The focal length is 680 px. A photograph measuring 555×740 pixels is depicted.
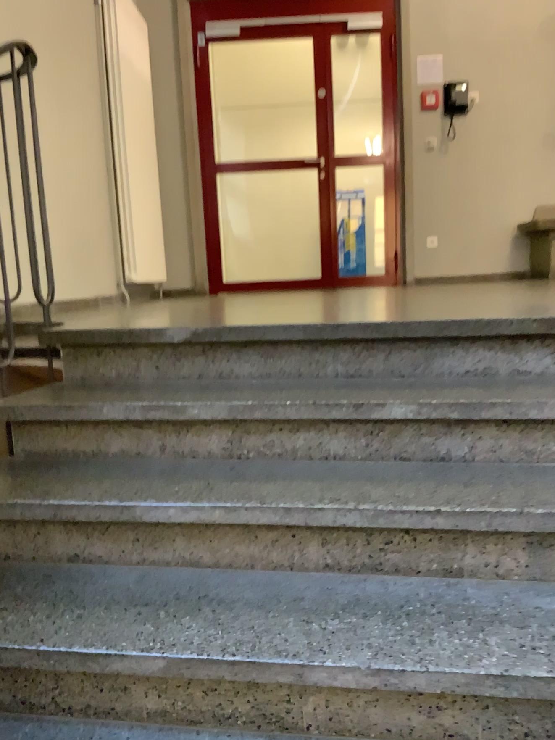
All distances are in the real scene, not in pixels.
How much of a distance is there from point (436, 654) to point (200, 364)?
3.68 feet

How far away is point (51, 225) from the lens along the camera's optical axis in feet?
11.3

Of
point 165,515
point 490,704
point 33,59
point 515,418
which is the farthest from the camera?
point 33,59

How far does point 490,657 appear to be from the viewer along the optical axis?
3.74ft

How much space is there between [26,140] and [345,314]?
1265mm

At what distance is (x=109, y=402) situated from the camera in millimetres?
1862

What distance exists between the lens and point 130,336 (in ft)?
7.26

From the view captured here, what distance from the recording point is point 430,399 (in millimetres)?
1649

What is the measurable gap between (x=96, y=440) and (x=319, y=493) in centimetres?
73

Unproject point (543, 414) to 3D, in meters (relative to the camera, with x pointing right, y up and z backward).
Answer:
(0.63, -0.11, -1.59)

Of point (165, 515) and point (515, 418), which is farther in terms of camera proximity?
point (515, 418)

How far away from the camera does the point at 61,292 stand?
3.62 meters

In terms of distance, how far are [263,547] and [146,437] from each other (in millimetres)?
545

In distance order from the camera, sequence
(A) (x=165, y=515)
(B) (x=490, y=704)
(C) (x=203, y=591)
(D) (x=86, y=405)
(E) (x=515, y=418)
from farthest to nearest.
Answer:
1. (D) (x=86, y=405)
2. (E) (x=515, y=418)
3. (A) (x=165, y=515)
4. (C) (x=203, y=591)
5. (B) (x=490, y=704)

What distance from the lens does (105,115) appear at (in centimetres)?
436

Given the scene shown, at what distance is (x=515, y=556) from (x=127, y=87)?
13.7 feet

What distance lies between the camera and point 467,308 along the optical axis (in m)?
2.25

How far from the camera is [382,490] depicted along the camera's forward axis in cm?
152

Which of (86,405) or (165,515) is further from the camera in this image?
(86,405)

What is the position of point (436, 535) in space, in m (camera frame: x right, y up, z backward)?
(0.33, -0.35, -1.42)

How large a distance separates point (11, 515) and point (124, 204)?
10.8ft

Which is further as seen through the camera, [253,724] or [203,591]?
[203,591]

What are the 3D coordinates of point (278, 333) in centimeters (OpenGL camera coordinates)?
(0, 12, -213)
